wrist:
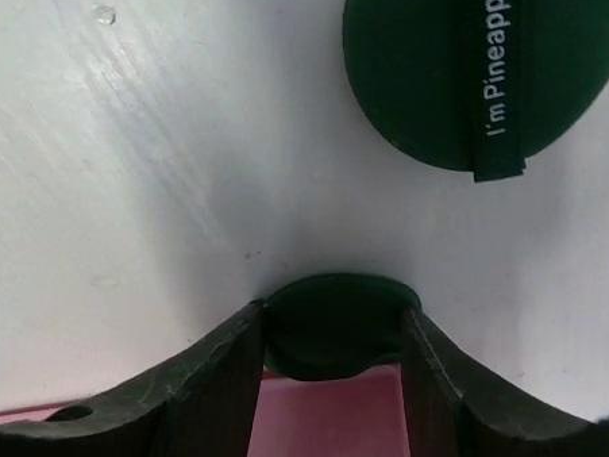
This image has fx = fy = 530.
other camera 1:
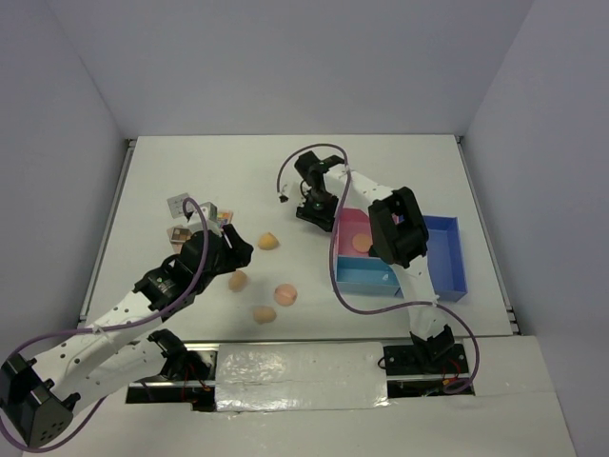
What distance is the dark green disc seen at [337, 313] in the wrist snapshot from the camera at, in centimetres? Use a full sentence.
Looking through the camera, the dark green disc seen at [337, 313] in the wrist snapshot is about 14 centimeters away.

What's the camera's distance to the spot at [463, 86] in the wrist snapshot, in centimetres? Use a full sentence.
Along the camera's viewing axis, the spot at [463, 86] in the wrist snapshot is 9 centimeters out.

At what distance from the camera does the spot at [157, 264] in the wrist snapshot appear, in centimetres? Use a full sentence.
The distance from the camera to the spot at [157, 264] in the wrist snapshot is 14 centimeters.

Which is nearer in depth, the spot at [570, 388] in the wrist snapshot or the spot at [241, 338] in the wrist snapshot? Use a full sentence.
Of the spot at [570, 388] in the wrist snapshot and the spot at [241, 338] in the wrist snapshot, nearest the camera position is the spot at [241, 338] in the wrist snapshot.

